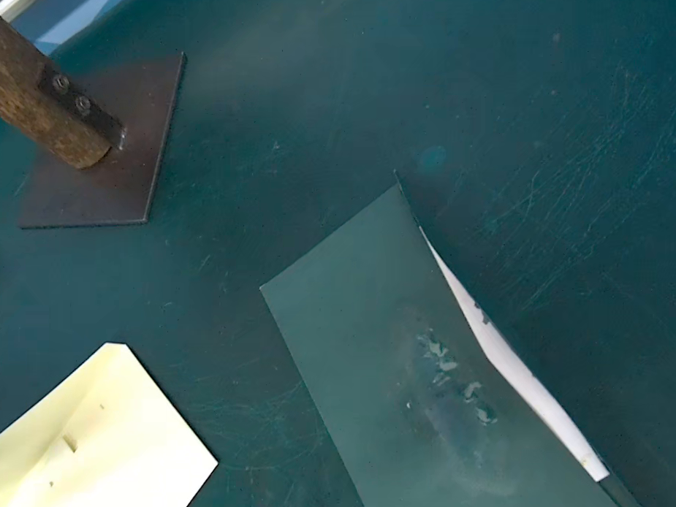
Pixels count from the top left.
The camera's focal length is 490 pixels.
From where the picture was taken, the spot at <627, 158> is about 28.0cm away.
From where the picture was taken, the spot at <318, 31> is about 38.9cm away.
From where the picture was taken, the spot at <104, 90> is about 45.1cm away.
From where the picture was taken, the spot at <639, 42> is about 30.2cm away.
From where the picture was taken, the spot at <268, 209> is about 34.5cm away.
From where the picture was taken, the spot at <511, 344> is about 26.2cm away.
